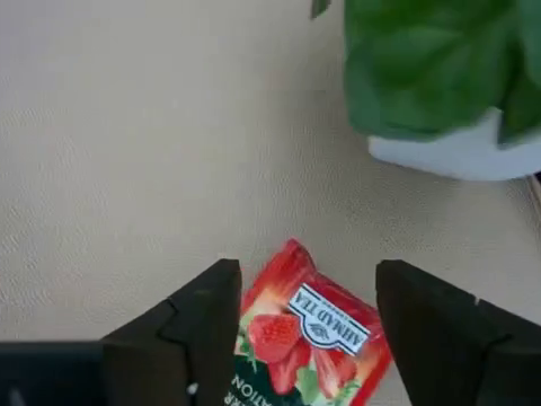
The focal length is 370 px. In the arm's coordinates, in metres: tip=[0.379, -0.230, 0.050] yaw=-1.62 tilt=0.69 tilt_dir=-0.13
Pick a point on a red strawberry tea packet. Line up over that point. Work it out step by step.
Red strawberry tea packet: pixel (304, 333)
Spot straight below the gripper: (293, 281)
Offset right in the picture ≈ 0.004 m
Offset up in the picture ≈ -0.020 m
Picture right, in the arm's axes = (cos(yaw), sin(yaw)) = (cos(-1.62), sin(-1.62)) = (-0.049, -0.999)
Picture up, in the arm's axes = (-sin(yaw), cos(yaw)) = (0.999, -0.049)
Move = offset right × picture right + offset up × picture up = 0.004 × (-0.049, -0.999) + (-0.020) × (0.999, -0.049) = (-0.020, -0.003) m
Goal = tip + move = (0.379, -0.230) + (-0.020, -0.003) = (0.359, -0.233) m
Distance to move = √((-0.020)² + (-0.003)²) = 0.02022 m
Lined up to begin with (within 0.02 m)? 0.02022 ≥ 0.02, so no
